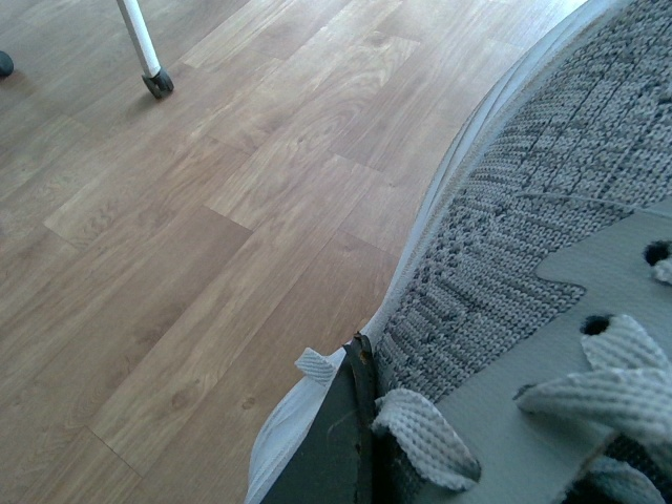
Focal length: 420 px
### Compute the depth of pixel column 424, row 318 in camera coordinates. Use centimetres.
Roughly 8.3 cm

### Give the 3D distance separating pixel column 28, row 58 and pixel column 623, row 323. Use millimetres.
Roughly 1281 mm

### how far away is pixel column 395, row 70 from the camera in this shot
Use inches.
Roughly 32.4 in

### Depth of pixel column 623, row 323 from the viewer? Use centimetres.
Roughly 6.3 cm

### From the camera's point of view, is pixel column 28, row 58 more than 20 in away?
Yes

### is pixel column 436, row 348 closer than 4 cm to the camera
No

